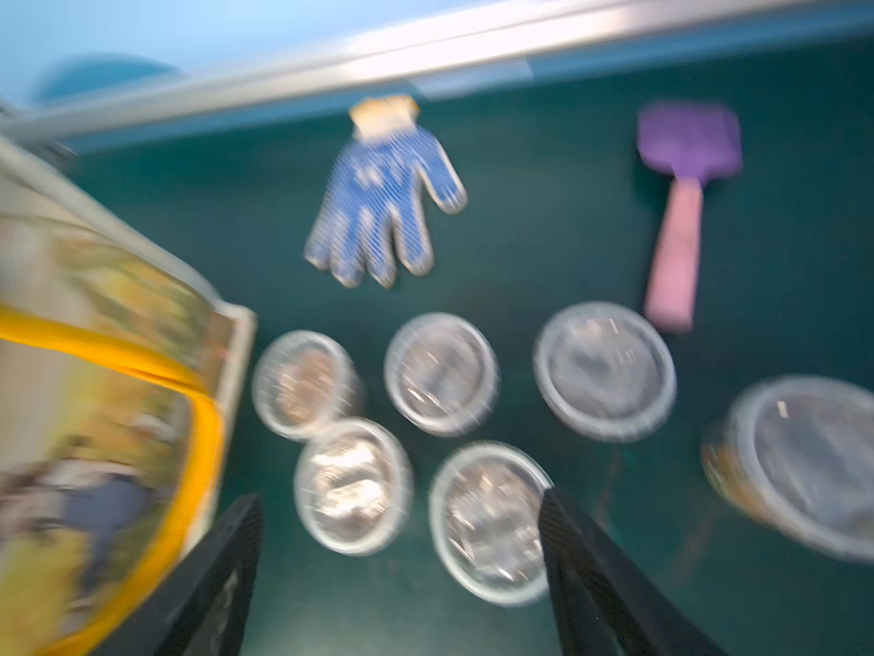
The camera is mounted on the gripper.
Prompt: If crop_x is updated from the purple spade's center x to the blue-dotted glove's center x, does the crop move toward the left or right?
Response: left

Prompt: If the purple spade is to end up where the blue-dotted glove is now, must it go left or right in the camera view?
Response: left

